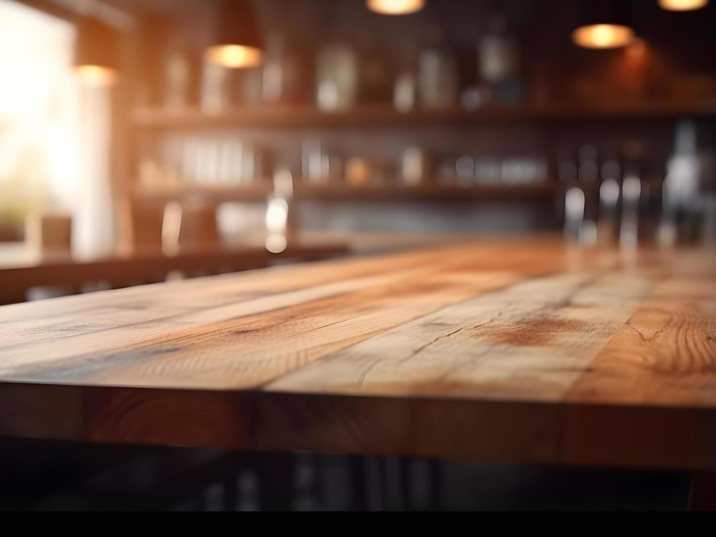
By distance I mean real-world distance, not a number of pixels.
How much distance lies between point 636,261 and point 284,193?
3602 millimetres

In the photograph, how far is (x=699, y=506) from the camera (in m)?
0.77

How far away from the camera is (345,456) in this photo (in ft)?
5.89

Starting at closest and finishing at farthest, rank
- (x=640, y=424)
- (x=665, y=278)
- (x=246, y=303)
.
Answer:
(x=640, y=424) < (x=246, y=303) < (x=665, y=278)

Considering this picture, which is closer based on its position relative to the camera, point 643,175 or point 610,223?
point 610,223

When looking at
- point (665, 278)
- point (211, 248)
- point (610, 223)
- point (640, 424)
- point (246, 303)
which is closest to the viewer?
point (640, 424)

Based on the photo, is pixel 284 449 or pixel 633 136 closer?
pixel 284 449

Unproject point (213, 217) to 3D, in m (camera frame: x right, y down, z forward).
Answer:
(-0.66, -0.23, 3.83)

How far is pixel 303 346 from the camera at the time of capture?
0.71m

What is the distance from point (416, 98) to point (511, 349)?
4.79 metres

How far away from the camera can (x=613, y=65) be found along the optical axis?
16.6 feet

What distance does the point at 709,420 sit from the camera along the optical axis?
19.1 inches

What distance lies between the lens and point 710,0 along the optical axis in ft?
15.9

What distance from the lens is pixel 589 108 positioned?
16.0 ft

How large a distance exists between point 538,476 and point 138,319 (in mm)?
1198

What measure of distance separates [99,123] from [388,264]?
4.53m

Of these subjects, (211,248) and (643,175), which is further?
(643,175)

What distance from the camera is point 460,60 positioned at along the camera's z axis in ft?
17.5

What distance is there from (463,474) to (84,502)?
840 millimetres

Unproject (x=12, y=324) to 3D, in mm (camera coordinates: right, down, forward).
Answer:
(-361, 59, 870)

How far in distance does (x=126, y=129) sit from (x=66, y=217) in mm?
3407

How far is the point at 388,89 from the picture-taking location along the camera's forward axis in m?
5.47

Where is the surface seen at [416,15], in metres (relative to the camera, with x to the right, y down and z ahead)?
(0.38, -1.66, 5.40)
